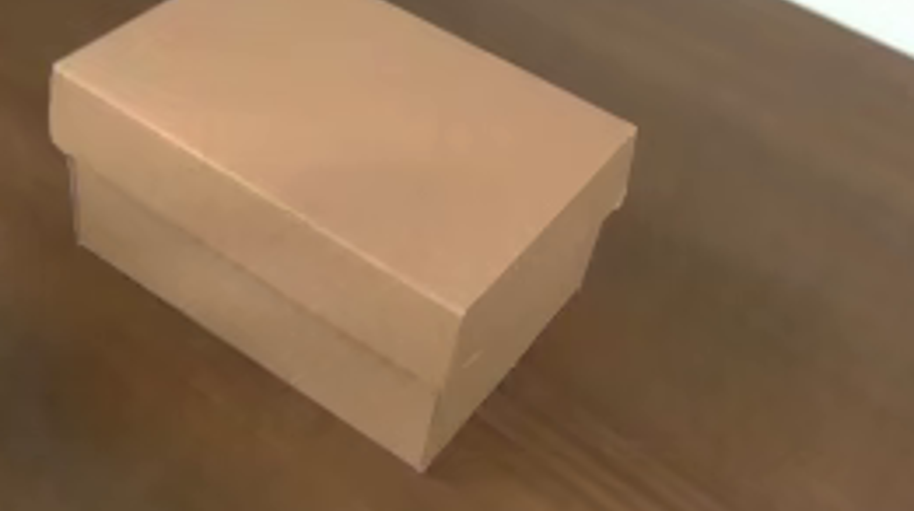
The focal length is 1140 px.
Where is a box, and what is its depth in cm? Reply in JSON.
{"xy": [351, 187], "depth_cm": 42.1}
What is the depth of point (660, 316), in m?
0.533
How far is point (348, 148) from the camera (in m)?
0.437
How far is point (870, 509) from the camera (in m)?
0.467
